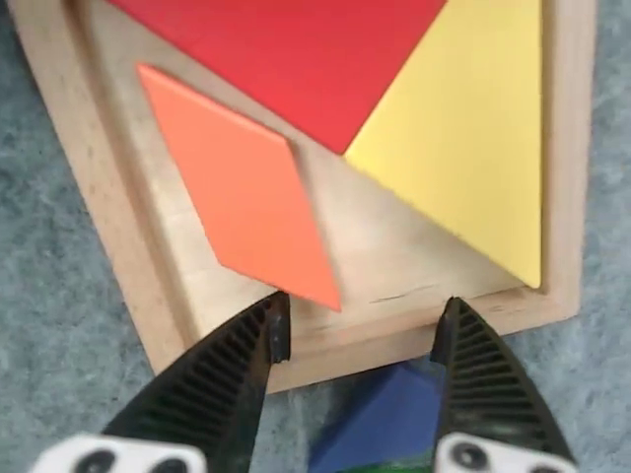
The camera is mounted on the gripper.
camera to the spot at (318, 317) distance pls
Measure in mm. 130
How far is the spot at (475, 50) from the spot at (431, 86), in mm? 13
Give me the direct distance from the spot at (346, 398) to the spot at (424, 80). Measure in mm. 102
What depth does the camera see the spot at (431, 86) at, in mm? 107
